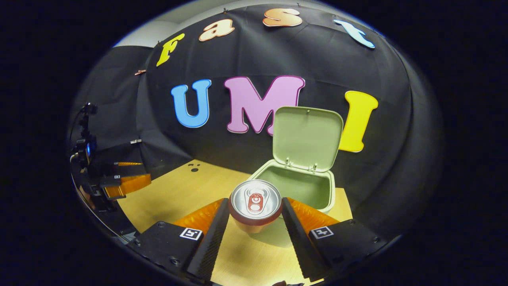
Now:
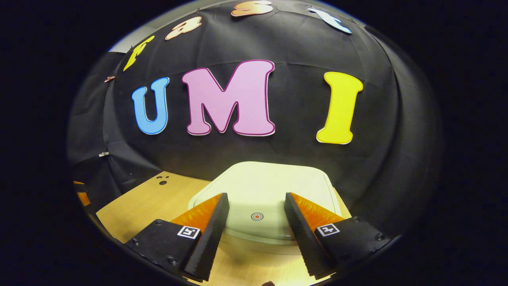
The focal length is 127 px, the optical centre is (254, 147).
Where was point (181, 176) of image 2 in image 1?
[212, 165]
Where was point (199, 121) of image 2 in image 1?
[239, 122]
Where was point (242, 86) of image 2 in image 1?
[277, 98]
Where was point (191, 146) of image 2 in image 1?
[227, 141]
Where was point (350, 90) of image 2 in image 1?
[365, 108]
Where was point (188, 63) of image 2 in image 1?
[228, 69]
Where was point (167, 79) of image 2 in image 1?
[209, 81]
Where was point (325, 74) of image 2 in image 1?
[346, 92]
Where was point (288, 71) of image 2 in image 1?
[316, 87]
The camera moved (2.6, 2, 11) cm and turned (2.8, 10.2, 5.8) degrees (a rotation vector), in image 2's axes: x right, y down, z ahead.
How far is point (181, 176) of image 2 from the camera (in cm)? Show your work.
Match in image 1: (212, 165)
Lens distortion: too large to triangulate
Depth by eye ≈ 68.2 cm
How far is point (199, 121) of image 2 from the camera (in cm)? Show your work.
Match in image 1: (239, 122)
Lens distortion: too large to triangulate
Depth by eye ≈ 44.7 cm
